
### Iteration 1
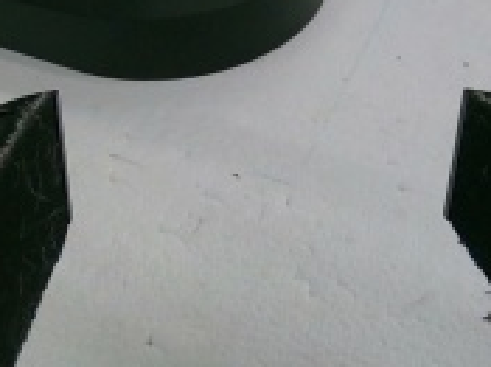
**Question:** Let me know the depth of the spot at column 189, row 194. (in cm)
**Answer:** About 20.5 centimeters.

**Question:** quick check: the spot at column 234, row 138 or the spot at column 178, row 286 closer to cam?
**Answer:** The spot at column 178, row 286.

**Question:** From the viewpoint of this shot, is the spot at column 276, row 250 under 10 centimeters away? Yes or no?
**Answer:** No.


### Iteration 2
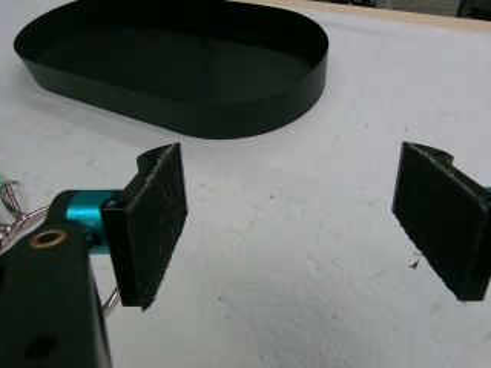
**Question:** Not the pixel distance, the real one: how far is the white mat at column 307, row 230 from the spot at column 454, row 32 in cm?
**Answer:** About 26.9 centimeters.


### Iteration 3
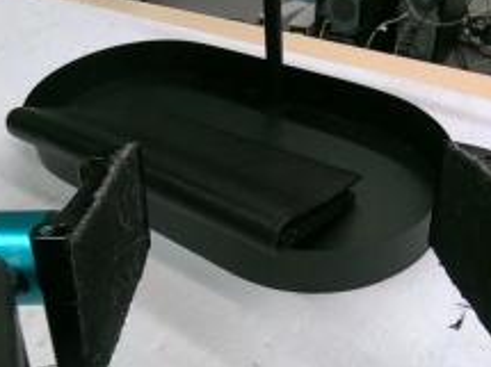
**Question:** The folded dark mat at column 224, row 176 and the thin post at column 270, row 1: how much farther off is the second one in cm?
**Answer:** About 8.1 centimeters.


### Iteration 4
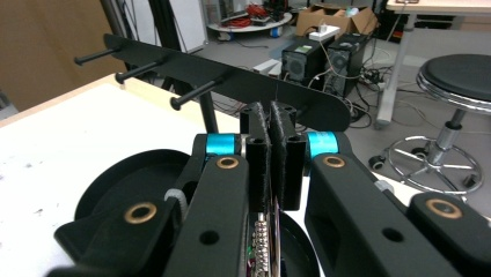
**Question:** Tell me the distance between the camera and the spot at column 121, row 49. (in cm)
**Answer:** About 23.9 centimeters.

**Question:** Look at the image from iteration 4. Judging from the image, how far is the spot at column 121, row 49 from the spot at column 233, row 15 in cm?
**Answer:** About 291.3 centimeters.


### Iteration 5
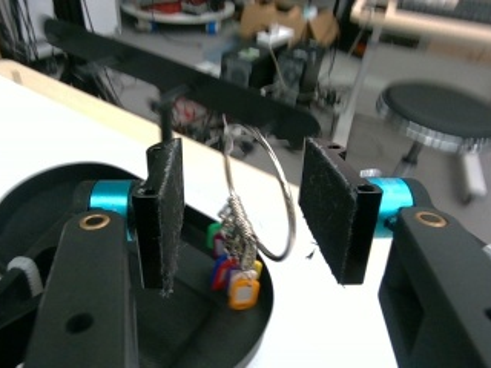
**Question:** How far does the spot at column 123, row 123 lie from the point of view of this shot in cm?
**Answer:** About 51.3 centimeters.

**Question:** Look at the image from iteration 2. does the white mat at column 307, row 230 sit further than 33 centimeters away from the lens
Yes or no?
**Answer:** No.

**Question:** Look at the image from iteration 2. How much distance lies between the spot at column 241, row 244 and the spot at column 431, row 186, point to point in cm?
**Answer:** About 10.9 centimeters.

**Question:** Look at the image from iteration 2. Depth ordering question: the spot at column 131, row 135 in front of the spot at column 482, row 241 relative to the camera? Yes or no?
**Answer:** No.

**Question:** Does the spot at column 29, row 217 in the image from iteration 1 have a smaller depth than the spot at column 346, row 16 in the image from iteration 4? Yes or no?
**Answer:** Yes.

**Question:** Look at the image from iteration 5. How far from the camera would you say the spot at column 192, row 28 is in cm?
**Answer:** About 281.8 centimeters.

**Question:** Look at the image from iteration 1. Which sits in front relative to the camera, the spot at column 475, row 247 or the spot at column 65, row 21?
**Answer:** The spot at column 475, row 247.

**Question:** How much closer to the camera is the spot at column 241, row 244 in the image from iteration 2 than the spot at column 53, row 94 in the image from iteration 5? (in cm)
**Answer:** 38.1 centimeters.

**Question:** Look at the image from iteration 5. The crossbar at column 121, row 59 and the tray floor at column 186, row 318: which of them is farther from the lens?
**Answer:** The tray floor.

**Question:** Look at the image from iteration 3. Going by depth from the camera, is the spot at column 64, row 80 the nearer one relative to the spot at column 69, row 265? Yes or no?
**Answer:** No.

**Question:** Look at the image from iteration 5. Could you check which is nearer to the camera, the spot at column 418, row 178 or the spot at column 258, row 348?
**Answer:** The spot at column 258, row 348.

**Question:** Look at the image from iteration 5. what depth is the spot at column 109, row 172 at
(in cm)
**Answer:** About 38.1 centimeters.

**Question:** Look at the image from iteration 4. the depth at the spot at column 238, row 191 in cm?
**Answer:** About 6.4 centimeters.

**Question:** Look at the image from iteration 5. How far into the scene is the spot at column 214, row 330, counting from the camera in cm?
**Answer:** About 28.2 centimeters.

